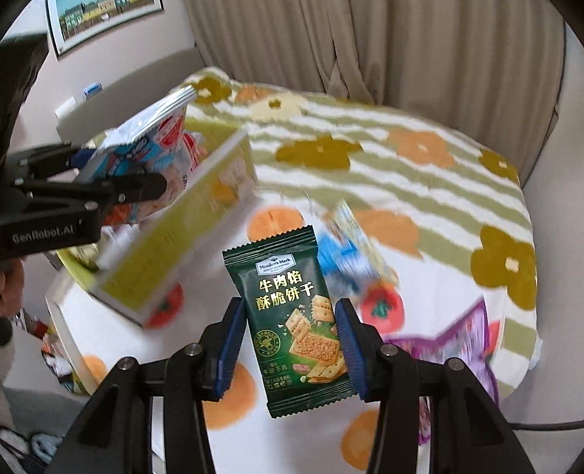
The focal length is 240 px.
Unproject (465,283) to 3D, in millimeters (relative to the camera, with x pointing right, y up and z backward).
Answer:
(246, -63, -262)

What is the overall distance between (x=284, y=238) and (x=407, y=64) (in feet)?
3.933

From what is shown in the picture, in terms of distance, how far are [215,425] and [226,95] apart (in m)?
1.369

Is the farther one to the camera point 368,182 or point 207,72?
point 207,72

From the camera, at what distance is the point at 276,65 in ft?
3.919

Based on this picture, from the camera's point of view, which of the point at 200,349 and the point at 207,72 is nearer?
the point at 200,349

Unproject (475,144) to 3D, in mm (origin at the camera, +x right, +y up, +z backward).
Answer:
(842, 434, -776)

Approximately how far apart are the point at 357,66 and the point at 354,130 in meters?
0.428

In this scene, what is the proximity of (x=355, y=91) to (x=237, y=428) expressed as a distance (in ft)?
4.454

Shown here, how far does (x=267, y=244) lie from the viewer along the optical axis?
0.129 m

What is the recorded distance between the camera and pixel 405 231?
54.8cm

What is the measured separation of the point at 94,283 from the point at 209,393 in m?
0.213

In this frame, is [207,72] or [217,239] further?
[207,72]

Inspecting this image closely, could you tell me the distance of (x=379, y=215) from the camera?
0.586m

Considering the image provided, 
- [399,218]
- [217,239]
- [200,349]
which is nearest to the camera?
[200,349]

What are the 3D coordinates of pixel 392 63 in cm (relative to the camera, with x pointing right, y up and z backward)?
(49.6, 86.5, -84.8)

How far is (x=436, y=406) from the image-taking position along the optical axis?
2.05 inches

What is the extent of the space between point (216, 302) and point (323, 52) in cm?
127.9

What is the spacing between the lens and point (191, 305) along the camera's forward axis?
0.284 meters

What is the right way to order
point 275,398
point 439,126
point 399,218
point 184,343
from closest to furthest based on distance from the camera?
point 275,398 < point 184,343 < point 399,218 < point 439,126

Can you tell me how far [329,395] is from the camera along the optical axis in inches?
3.67

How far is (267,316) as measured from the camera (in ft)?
0.364

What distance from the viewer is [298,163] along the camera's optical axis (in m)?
0.738
